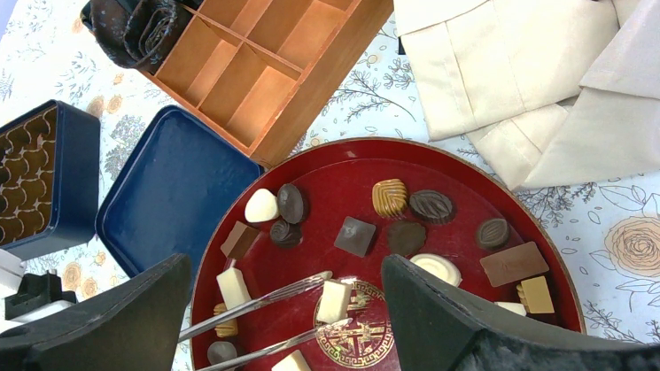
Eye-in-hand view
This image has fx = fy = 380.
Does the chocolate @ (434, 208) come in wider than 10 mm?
yes

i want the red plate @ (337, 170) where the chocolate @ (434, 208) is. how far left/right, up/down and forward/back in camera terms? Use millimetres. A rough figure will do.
right: 66 mm, down: 35 mm, back: 55 mm

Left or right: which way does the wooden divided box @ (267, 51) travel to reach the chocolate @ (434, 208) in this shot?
right

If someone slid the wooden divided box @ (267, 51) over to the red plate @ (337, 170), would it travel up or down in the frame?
down

